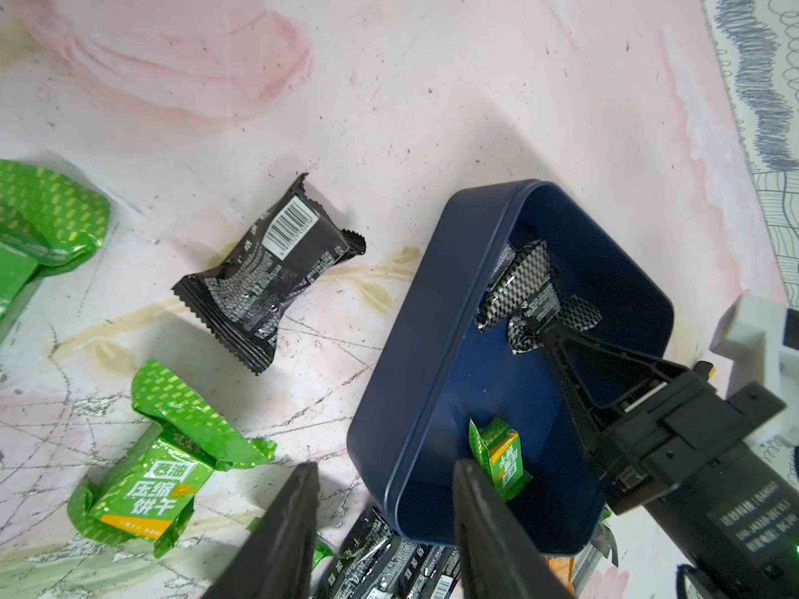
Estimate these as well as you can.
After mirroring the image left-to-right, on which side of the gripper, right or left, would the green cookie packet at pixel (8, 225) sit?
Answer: right
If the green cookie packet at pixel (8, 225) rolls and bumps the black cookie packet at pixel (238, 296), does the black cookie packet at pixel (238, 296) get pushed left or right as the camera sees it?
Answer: right
